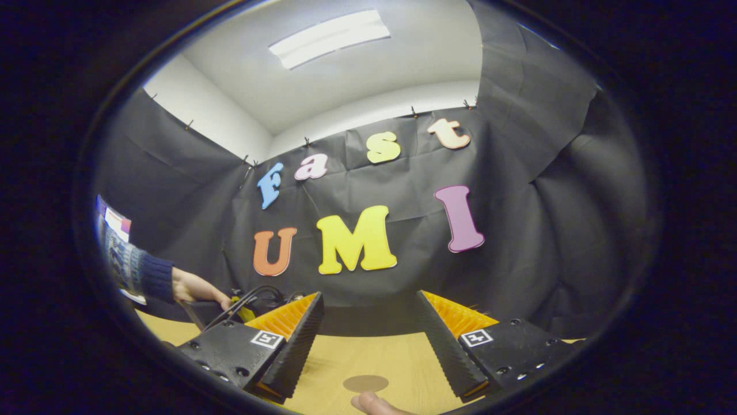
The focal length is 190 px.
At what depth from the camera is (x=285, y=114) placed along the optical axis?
6.771ft

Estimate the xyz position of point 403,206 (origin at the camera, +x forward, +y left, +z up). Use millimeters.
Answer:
(781, -142, 30)

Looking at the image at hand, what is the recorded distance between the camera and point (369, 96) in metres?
2.017

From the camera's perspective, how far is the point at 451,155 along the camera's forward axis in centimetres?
80.5

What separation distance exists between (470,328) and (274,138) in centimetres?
300.6

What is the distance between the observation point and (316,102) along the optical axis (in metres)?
1.989

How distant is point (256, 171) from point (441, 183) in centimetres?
141.1

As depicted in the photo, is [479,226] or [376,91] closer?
[479,226]

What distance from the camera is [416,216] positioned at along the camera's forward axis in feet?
2.409

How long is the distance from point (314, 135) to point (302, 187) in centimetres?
129.9

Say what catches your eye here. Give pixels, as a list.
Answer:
- coaster (365, 383)

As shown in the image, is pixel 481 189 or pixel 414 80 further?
pixel 414 80

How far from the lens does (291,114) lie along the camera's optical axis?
2083 mm

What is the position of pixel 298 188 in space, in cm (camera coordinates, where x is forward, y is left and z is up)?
(104.6, 43.0, 16.8)

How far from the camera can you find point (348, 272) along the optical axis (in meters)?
0.723

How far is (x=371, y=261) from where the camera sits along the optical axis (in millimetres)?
712

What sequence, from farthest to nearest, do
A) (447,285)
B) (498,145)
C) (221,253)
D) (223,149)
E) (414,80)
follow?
(414,80) → (223,149) → (221,253) → (498,145) → (447,285)

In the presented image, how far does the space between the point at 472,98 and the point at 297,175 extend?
2.144 meters
